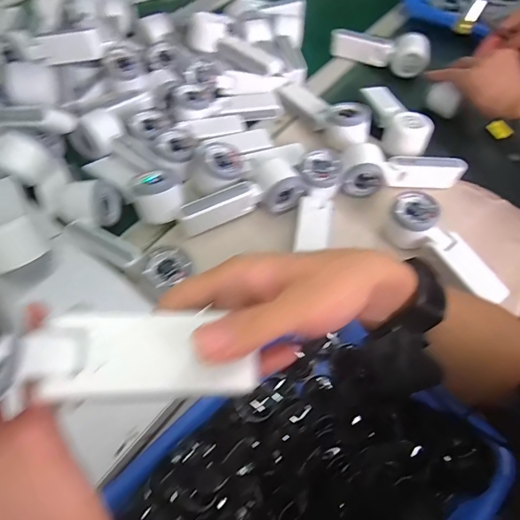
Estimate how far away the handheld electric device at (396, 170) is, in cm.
54.4
